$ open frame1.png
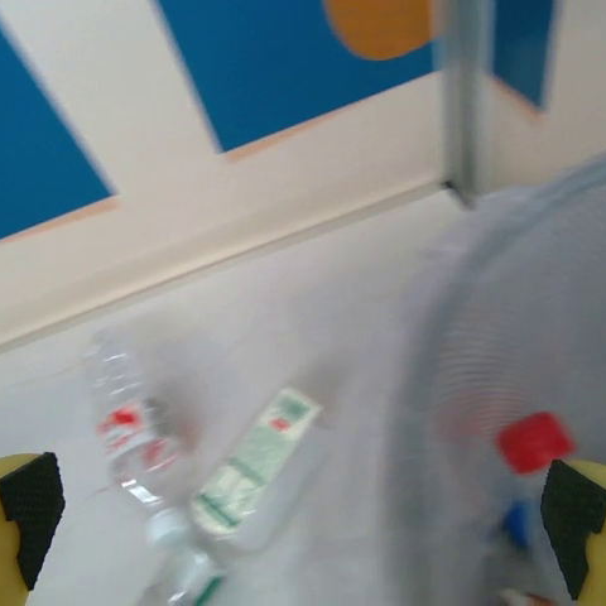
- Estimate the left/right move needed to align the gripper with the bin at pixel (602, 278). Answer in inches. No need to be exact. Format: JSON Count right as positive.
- {"right_in": 5}
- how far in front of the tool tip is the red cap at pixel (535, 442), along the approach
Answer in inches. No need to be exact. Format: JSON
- {"result_in": 4}
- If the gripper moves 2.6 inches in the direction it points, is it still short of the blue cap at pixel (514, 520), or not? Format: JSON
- {"result": true}
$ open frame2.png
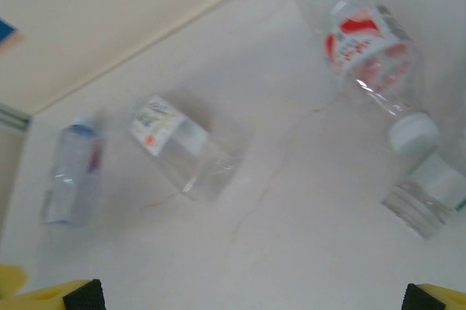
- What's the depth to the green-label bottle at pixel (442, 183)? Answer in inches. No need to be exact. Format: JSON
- {"result_in": 8}
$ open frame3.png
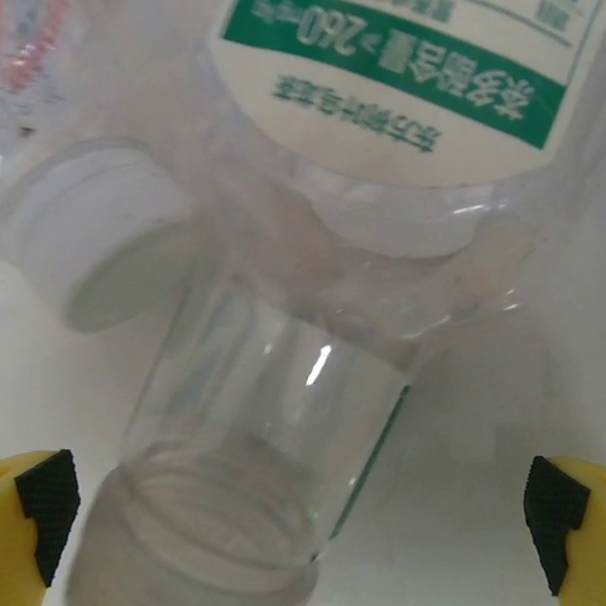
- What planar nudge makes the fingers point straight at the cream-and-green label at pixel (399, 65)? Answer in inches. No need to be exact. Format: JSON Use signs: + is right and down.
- {"right_in": 0, "down_in": -3}
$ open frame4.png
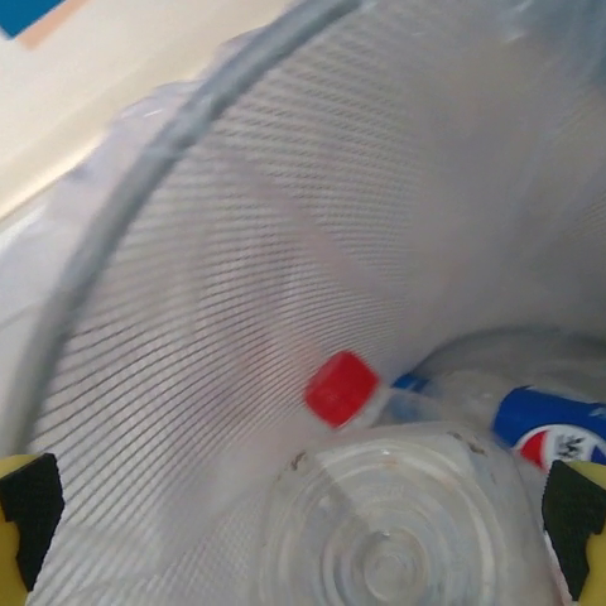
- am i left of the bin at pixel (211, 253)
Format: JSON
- {"result": false}
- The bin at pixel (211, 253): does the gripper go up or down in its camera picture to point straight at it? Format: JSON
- {"result": "up"}
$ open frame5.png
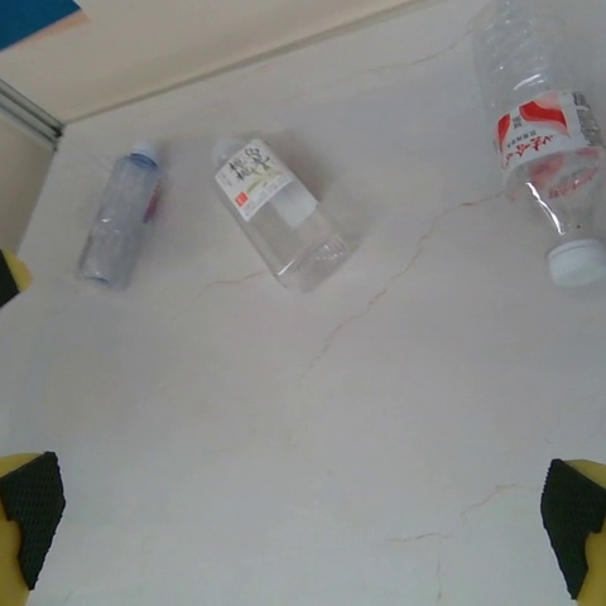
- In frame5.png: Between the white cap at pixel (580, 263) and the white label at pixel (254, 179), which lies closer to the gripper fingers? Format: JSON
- {"result": "white cap"}
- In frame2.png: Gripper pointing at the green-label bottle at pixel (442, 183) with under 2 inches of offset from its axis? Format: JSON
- {"result": false}
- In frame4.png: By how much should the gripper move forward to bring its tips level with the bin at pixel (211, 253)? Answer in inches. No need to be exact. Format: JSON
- {"result_in": 2}
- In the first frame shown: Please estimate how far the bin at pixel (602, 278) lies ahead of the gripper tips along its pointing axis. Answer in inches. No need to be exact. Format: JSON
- {"result_in": 5}
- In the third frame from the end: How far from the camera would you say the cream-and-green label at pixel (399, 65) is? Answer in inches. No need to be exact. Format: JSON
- {"result_in": 2}
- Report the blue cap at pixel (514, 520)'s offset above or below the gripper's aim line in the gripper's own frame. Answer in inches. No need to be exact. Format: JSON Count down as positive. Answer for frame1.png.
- {"down_in": 8}
